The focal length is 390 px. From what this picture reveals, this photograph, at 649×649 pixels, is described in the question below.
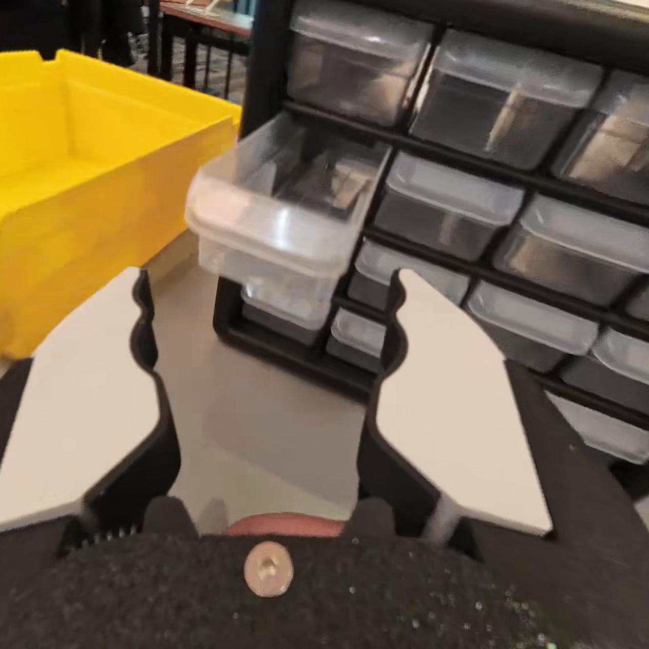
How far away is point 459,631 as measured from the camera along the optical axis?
49mm

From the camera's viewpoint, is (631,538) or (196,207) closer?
(631,538)

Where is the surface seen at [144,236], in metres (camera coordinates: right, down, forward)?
(-0.135, -0.066, 0.273)

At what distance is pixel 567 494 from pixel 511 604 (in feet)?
0.08

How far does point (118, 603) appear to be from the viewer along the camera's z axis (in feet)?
0.15

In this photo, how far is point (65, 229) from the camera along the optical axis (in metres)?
0.18

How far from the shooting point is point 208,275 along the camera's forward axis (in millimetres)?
321

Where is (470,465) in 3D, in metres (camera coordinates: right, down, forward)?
(0.024, 0.023, 0.071)

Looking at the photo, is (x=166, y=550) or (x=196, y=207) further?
(x=196, y=207)

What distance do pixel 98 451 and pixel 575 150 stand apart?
0.632ft

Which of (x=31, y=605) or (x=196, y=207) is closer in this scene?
(x=31, y=605)

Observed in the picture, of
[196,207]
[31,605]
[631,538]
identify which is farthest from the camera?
[196,207]

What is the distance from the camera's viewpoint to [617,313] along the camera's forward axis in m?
0.20

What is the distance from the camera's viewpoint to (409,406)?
0.08m

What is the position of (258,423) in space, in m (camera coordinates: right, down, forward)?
(-0.041, 0.057, 0.232)

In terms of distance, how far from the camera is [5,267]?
0.515 feet

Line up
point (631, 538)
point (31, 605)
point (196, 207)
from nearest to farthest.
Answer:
point (31, 605) → point (631, 538) → point (196, 207)

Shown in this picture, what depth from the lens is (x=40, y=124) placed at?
352 millimetres

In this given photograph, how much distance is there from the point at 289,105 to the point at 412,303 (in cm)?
12.3

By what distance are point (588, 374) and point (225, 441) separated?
19.2cm

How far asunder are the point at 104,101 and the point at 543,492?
47.8cm

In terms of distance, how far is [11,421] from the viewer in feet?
0.22

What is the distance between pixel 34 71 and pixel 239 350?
0.34m
